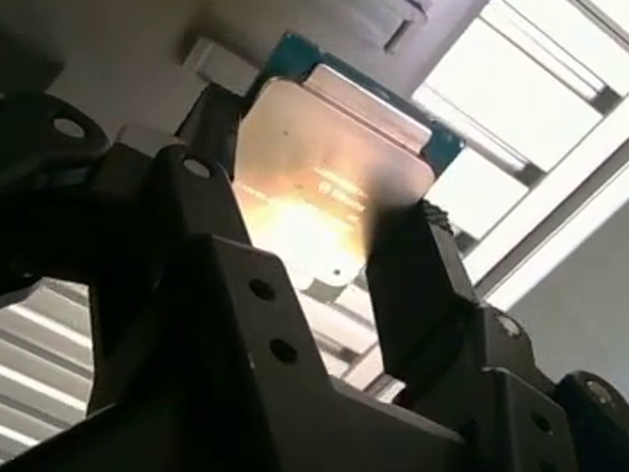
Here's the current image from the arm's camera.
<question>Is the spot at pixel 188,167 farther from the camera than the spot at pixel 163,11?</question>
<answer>no</answer>
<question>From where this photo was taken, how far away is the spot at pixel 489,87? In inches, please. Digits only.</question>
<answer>10.2</answer>
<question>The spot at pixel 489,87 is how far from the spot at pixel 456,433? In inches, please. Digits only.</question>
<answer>7.4</answer>
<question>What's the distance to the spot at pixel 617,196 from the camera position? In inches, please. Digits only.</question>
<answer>11.3</answer>
